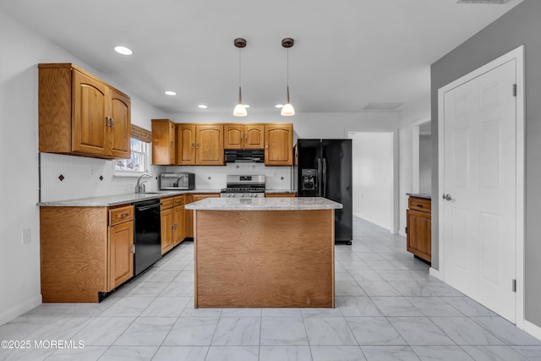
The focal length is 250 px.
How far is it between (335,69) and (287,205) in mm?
2029

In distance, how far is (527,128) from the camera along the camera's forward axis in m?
1.91

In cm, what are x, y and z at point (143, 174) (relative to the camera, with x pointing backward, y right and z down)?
(-429, -217, -10)

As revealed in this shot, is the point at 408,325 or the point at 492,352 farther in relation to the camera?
the point at 408,325

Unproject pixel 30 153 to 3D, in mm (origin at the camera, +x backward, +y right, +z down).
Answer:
(-2254, -2151, -243)

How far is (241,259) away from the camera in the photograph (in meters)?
2.26

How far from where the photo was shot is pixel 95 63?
298 centimetres

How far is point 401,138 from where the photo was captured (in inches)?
196

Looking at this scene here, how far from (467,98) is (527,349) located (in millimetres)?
2098

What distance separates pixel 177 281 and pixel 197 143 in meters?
2.80

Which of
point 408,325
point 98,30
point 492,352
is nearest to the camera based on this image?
point 492,352

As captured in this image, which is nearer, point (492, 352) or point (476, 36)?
point (492, 352)

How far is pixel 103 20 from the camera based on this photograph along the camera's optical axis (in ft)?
7.15

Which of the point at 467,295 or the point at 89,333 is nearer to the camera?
the point at 89,333

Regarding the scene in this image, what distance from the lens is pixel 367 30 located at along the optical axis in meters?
2.32

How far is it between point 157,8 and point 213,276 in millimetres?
2301

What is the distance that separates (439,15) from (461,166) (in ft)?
4.62

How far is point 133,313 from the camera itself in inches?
85.7

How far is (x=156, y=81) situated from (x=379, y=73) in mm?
3033

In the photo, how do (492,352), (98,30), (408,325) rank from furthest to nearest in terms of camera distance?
(98,30) > (408,325) > (492,352)

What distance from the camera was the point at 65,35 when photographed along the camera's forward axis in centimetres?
240

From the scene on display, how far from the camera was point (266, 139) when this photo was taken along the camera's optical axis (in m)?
4.89

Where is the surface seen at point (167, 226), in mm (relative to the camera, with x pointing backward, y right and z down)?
(-3742, -1530, 693)
